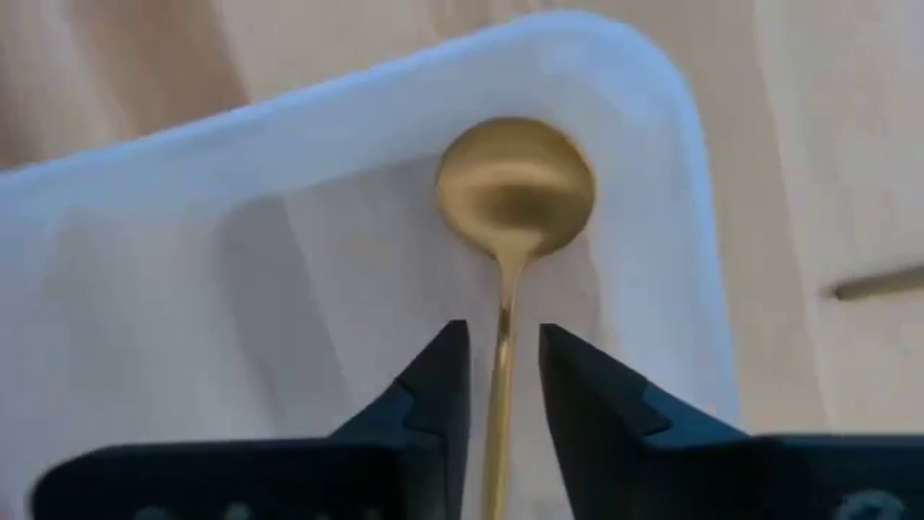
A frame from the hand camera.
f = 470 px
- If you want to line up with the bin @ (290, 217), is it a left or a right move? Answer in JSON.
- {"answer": "left"}
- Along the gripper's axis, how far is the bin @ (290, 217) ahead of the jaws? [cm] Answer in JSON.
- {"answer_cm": 4.4}
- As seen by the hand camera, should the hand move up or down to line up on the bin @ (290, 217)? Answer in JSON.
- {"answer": "up"}
